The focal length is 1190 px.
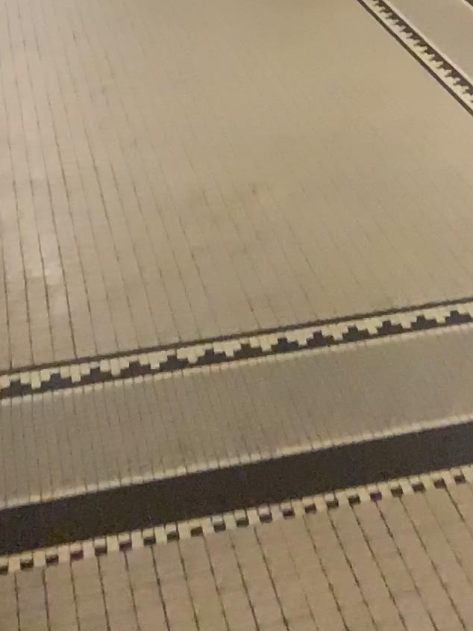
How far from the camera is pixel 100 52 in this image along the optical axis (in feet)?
13.7

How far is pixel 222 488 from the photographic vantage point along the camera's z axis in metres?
2.20

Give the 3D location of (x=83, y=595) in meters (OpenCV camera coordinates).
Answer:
(-0.24, 0.44, 2.00)

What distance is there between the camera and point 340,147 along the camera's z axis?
3449 millimetres

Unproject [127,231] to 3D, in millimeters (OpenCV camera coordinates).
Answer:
(-274, -214, 3050)

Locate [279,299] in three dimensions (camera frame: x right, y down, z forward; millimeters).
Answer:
(98, -39, 2762)

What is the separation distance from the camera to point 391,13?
4496mm

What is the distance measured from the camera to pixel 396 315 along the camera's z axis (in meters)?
2.68

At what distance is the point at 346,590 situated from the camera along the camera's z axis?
6.51ft

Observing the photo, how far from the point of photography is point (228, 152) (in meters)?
3.44

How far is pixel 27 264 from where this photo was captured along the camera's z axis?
291 centimetres

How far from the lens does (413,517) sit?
212cm
